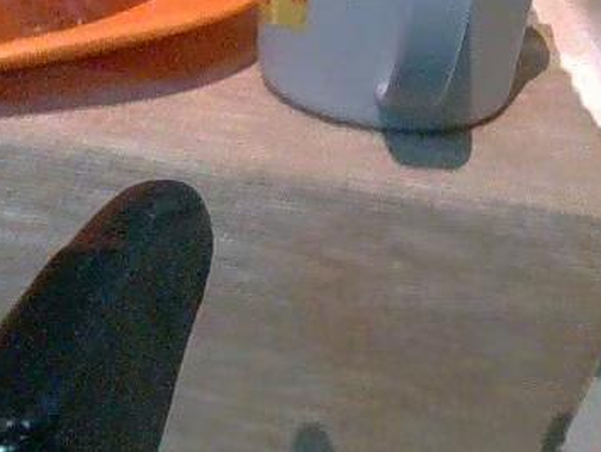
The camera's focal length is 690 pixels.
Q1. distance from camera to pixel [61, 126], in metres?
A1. roughly 0.173 m

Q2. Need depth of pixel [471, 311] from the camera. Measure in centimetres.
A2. roughly 17.4 cm

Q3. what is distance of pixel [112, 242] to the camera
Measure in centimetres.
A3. roughly 8.2 cm

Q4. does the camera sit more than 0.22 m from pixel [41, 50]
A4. no

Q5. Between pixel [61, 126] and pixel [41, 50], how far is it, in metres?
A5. roughly 0.019 m

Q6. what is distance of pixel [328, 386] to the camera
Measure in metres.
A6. roughly 0.200 m

